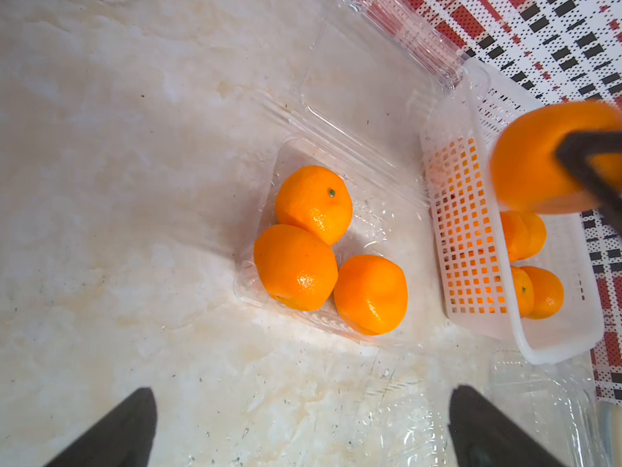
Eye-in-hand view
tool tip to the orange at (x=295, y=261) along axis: 13.7 centimeters
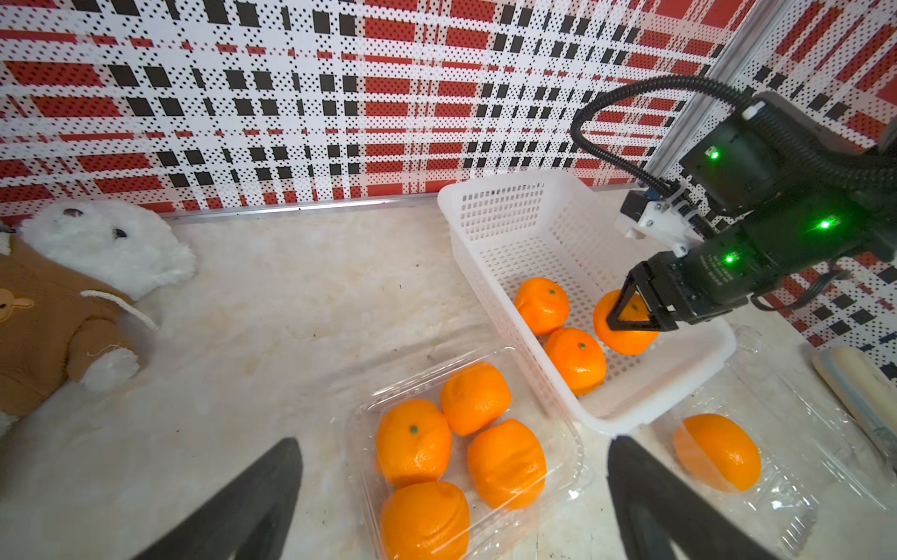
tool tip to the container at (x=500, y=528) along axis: 10.7 centimeters
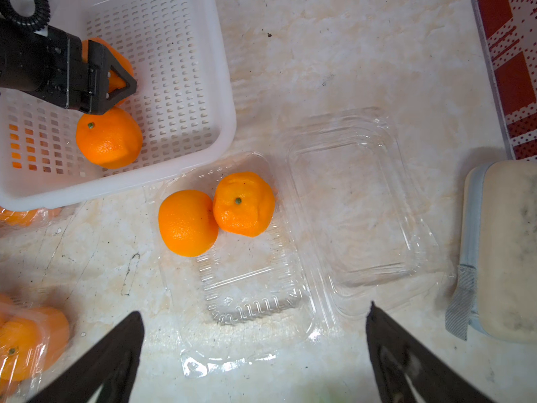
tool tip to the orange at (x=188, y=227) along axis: 15.1 centimeters
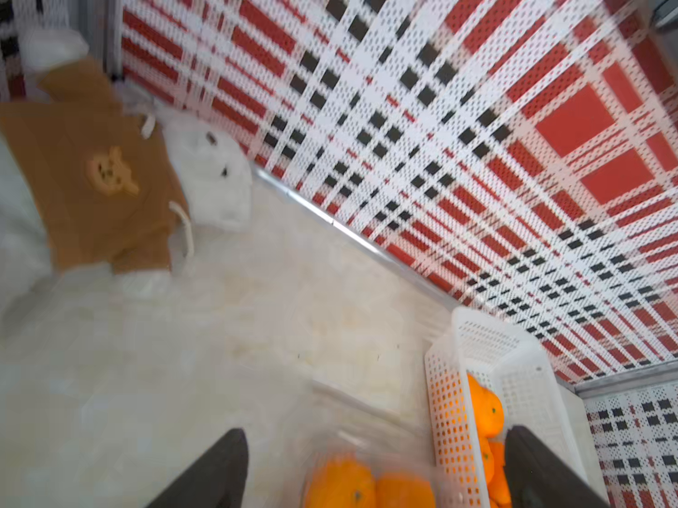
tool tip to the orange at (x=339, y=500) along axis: 10.7 centimeters
